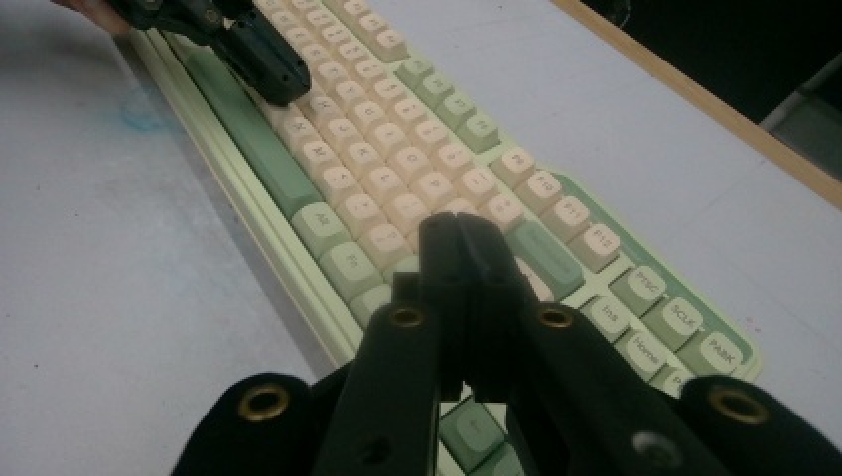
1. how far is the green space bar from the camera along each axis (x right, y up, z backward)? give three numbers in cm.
(-5.6, 2.1, -18.6)
